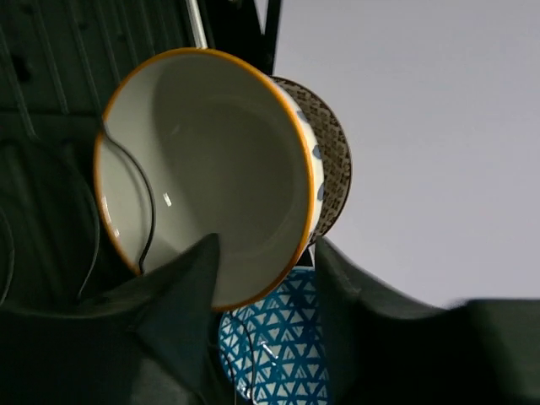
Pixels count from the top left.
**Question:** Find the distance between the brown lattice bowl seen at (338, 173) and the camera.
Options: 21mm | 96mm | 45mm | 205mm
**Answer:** 205mm

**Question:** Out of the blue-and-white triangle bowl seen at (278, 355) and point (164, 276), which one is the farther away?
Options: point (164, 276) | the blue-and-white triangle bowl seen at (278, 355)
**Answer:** the blue-and-white triangle bowl seen at (278, 355)

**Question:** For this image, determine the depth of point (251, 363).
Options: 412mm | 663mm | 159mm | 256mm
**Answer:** 256mm

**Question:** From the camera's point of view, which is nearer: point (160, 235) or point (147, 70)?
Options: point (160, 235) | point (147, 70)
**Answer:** point (147, 70)

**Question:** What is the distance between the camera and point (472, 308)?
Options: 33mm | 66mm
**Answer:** 33mm

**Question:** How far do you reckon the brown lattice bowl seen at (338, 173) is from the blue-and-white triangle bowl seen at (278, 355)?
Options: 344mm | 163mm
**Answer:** 163mm

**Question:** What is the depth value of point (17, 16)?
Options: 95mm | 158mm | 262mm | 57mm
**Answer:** 158mm

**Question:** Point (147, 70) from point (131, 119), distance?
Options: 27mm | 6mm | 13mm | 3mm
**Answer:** 27mm

